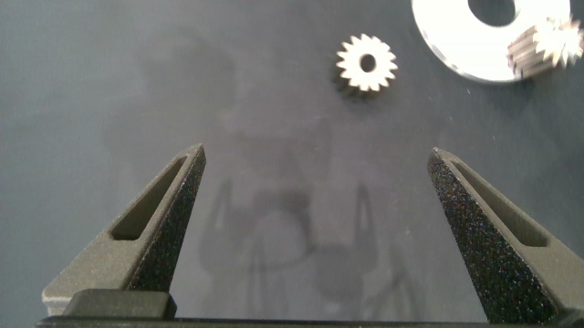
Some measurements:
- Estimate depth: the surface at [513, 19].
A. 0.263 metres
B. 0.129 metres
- A
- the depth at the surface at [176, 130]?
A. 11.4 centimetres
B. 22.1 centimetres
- B
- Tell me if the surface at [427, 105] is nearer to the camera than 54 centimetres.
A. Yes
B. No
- A
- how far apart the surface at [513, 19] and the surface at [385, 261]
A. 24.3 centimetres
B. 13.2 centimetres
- A
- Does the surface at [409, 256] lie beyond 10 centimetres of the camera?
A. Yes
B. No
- A
